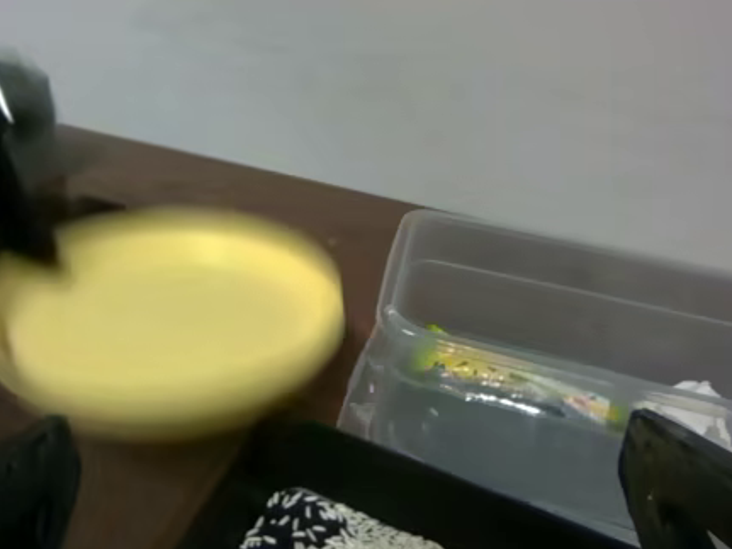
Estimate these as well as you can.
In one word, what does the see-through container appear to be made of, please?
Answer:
Plastic
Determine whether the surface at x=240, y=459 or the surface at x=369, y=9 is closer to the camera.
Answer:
the surface at x=240, y=459
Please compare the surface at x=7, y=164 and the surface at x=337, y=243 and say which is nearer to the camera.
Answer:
the surface at x=7, y=164
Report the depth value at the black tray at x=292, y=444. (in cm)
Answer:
28.7 cm
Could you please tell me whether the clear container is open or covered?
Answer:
The clear container is open at the top.
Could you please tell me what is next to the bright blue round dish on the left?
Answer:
The round dish on the left is yellow rather than blue, and a clear container is to its right.
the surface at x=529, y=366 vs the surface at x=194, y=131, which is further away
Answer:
the surface at x=194, y=131
